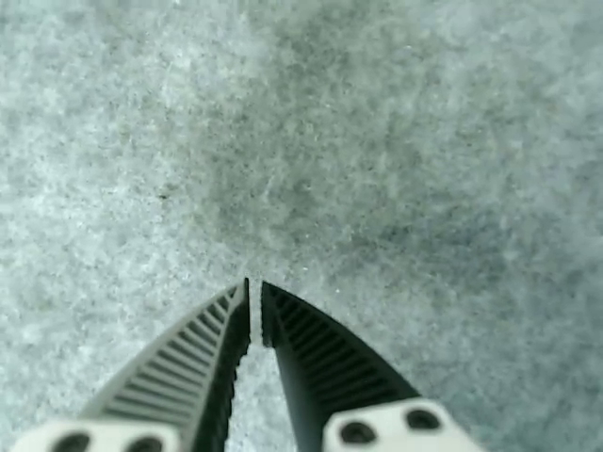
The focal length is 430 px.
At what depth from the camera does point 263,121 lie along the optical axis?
123 mm

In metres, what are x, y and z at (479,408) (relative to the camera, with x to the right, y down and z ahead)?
(0.056, 0.055, 0.128)

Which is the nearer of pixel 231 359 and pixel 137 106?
pixel 231 359

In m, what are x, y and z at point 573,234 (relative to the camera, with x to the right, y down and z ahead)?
(0.076, 0.003, 0.115)

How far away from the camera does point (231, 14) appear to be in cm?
11.9

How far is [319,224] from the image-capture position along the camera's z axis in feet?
0.411

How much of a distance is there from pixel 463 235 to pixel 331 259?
0.037m

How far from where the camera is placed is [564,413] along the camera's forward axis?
12.4 cm

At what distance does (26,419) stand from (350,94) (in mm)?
160

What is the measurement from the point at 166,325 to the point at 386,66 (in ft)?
0.338

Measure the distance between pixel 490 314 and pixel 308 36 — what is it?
0.093 meters

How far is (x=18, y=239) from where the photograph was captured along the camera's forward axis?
14.2cm

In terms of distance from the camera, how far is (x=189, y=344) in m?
0.095

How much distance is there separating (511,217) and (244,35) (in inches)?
3.49

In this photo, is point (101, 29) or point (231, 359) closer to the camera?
point (231, 359)

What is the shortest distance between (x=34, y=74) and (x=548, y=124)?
147mm

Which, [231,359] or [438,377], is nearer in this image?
[231,359]

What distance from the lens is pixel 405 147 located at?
118 mm

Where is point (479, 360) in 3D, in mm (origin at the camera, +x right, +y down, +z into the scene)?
(55, 40, 125)

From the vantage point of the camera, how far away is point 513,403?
126mm

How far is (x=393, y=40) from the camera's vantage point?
114mm
